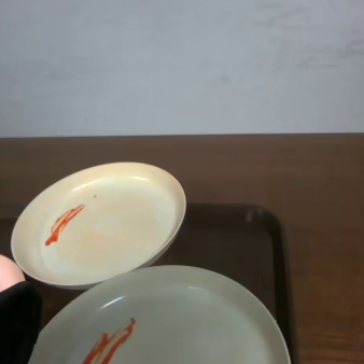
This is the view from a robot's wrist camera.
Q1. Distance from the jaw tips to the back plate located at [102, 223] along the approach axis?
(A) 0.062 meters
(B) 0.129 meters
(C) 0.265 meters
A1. C

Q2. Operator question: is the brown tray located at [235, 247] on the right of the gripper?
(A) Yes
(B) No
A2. A

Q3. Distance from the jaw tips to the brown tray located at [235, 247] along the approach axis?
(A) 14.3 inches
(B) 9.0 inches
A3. B

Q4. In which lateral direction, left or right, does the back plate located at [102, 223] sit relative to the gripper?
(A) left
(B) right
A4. A

